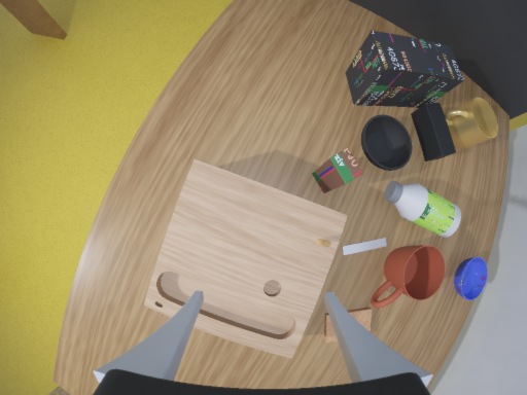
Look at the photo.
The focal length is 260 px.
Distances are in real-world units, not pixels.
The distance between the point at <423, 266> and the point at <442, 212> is 0.090 m.
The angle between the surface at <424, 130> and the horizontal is 90 degrees.
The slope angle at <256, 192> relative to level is 0 degrees.
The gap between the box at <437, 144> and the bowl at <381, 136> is 0.045 m.
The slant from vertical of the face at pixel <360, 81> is 0 degrees.
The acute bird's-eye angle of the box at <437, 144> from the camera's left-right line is 78 degrees.
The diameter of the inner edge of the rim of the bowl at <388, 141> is 0.077 m.
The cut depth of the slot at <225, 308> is 0.015 m.
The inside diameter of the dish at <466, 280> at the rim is 0.075 m.
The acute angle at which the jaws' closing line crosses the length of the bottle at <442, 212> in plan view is 22 degrees.
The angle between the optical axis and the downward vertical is 6 degrees.
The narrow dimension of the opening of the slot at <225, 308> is 0.036 m.
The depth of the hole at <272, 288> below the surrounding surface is 0.011 m.
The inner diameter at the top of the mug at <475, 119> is 0.073 m.
